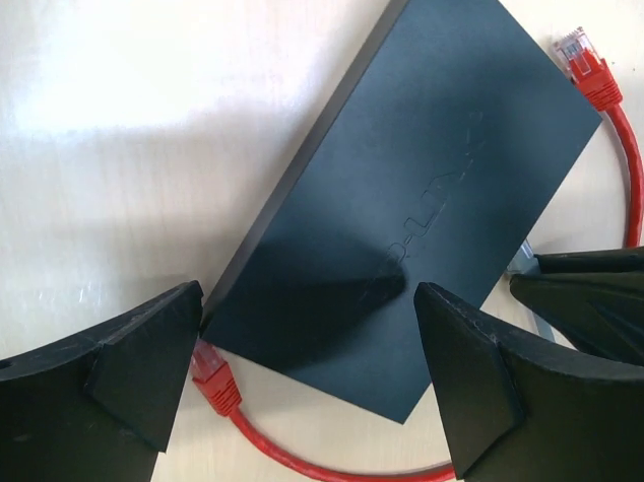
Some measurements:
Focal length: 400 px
Figure out whether point (6,141) or point (582,270) is nearer the camera.
Answer: point (6,141)
What's the distance from my viewpoint to point (307,268), in centimetres? Leave out the unit.
Answer: 14.7
Given 40 cm, is point (549,265) nearer the camera than that?
Answer: yes
Depth of point (572,151) minus depth of point (92,173), in centimetres? Leave out the unit.
Answer: 2.8
Would you say point (220,127) lies more than 9 cm from where the camera is?
Answer: yes
What's the distance between point (549,265) and point (92,173), in centimetres? Leave out the unit.
Answer: 19.5
